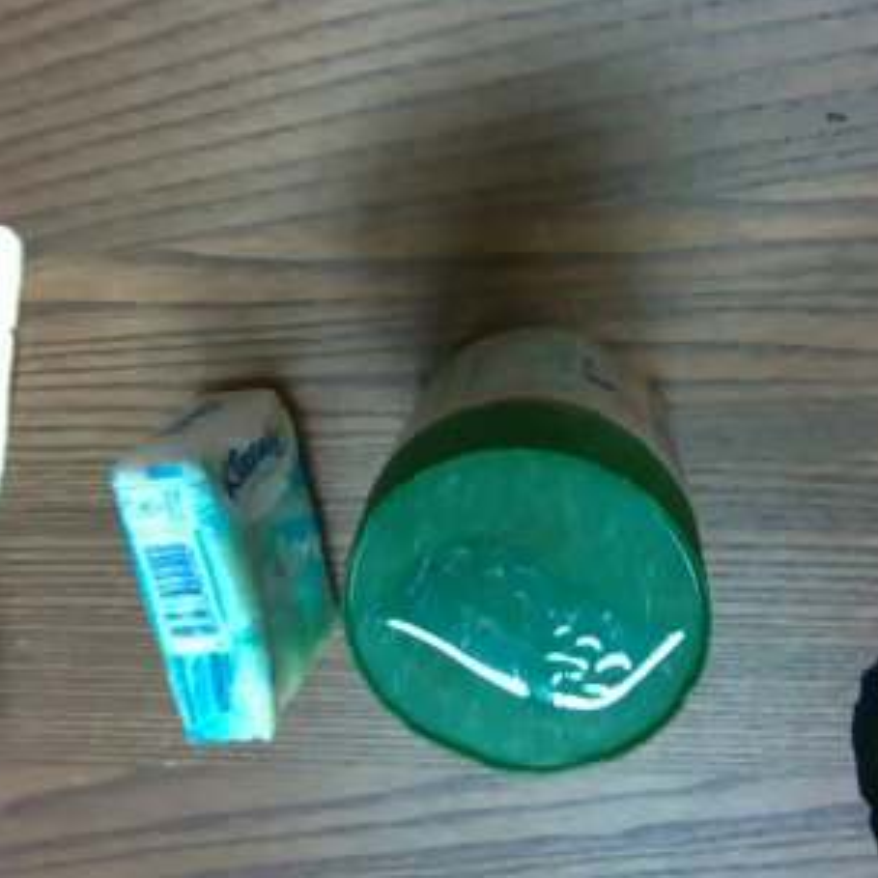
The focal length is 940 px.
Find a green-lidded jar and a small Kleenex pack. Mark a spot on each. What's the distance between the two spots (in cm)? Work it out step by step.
Green-lidded jar: pixel (525, 598), depth ≈ 16.5 cm
Small Kleenex pack: pixel (218, 514), depth ≈ 20.8 cm
Gap in the image plane ≈ 6.3 cm
Depth gap = 20.8 − 16.5 = 4.3 cm
Straight-line distance = √(gap in the image plane² + depth gap²) = √(6.3² + 4.3²) = 7.6 cm
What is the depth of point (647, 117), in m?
0.22
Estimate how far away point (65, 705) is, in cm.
29.4
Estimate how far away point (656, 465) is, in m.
0.17
